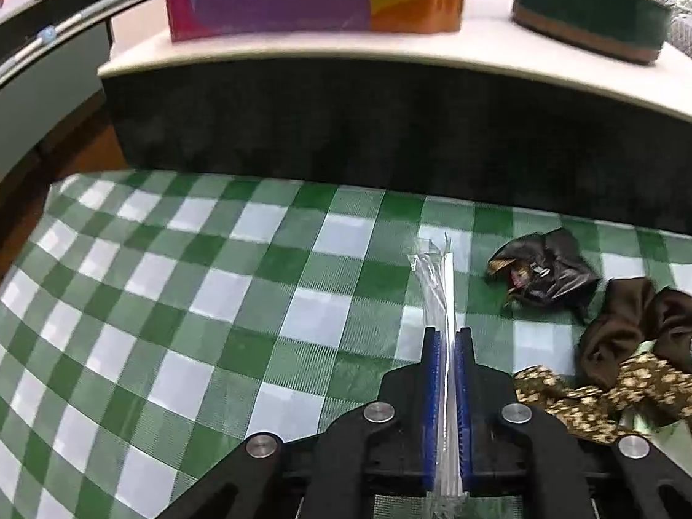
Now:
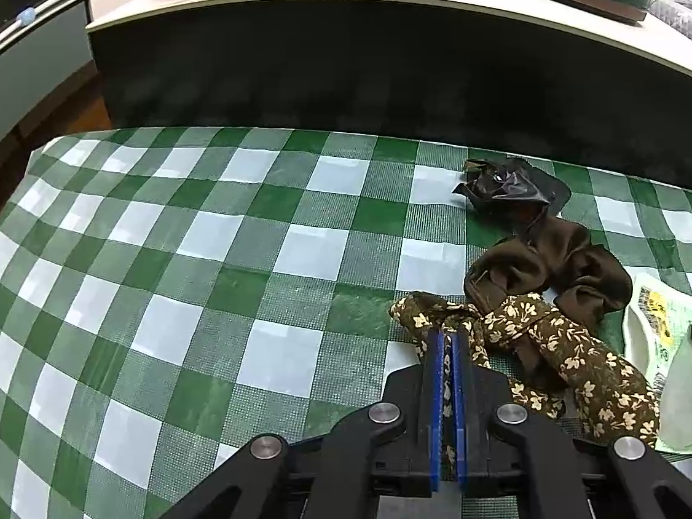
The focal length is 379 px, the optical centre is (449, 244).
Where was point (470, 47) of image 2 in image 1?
[474, 105]
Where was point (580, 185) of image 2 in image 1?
[588, 242]
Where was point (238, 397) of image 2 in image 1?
hidden
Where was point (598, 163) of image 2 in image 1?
[607, 216]
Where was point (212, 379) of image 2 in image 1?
[222, 436]
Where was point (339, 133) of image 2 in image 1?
[347, 187]
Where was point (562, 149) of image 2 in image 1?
[571, 201]
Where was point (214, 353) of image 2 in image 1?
[224, 411]
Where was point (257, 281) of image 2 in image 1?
[265, 344]
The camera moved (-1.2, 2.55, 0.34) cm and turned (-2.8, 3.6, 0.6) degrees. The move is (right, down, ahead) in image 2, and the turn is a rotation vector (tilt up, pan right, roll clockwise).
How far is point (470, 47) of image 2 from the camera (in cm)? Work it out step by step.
Match in image 1: (474, 105)
Lens distortion: too large to triangulate
Depth ≈ 20.2 cm
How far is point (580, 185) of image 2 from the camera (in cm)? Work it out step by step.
Match in image 1: (588, 242)
Lens distortion: too large to triangulate
Depth ≈ 24.3 cm
